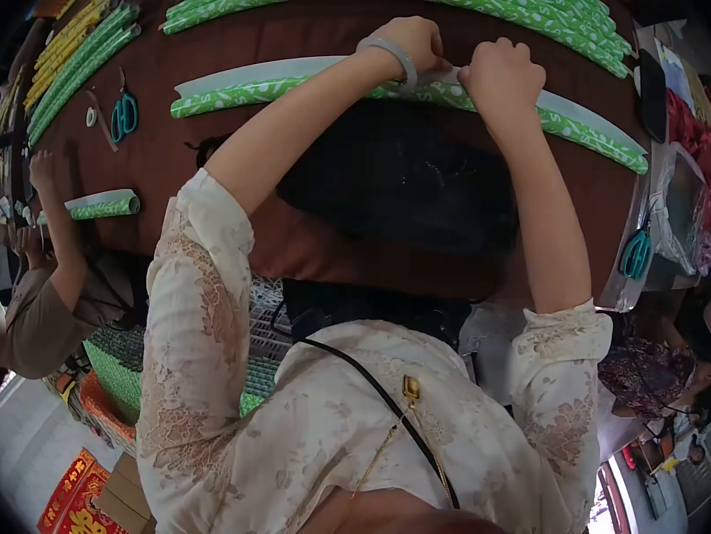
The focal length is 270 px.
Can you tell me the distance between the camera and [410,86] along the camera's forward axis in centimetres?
20.3

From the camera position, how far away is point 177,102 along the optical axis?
268 mm

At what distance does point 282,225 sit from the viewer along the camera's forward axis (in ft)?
1.119

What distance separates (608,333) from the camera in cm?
18.1

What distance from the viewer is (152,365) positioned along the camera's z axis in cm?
13.5

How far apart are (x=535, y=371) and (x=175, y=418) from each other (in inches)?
11.84

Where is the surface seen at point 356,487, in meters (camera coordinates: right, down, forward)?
(0.000, 0.147, 0.138)

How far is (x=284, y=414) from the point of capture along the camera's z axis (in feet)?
0.568

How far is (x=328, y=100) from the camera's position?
18.3 centimetres

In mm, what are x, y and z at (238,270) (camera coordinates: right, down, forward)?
(-89, 2, 195)

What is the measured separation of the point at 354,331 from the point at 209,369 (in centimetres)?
22.0

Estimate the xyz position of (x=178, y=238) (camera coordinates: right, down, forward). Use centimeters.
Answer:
(-13.3, -2.2, 17.3)

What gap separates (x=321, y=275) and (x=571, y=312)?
30.8 cm

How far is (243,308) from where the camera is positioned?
0.205 m

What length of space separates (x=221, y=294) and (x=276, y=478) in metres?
0.135

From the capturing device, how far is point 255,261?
1.250 feet

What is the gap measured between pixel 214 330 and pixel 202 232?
6.8cm
